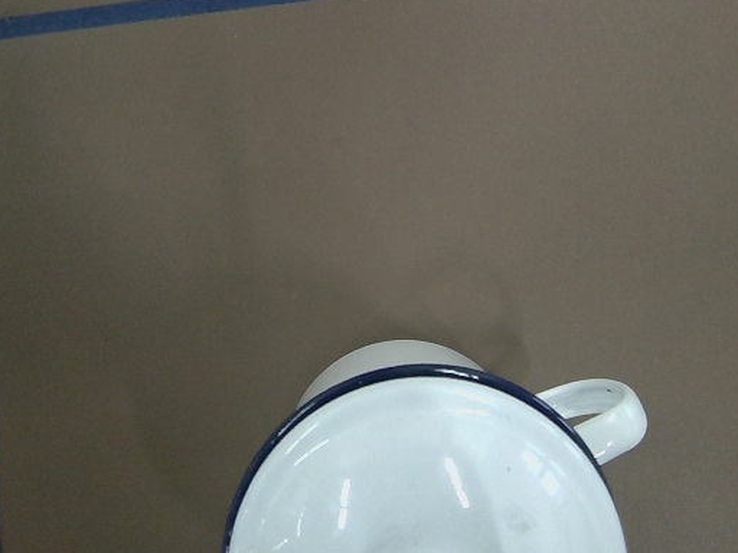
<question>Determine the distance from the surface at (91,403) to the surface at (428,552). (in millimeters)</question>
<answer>180 mm.</answer>
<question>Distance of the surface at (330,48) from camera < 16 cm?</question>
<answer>Nope.</answer>
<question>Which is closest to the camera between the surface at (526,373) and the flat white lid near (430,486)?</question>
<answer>The flat white lid near (430,486).</answer>
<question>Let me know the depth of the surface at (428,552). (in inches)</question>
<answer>7.1 in.</answer>
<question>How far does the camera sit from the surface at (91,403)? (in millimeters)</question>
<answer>296 mm.</answer>
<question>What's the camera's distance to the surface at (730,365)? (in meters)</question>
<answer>0.289 m.</answer>
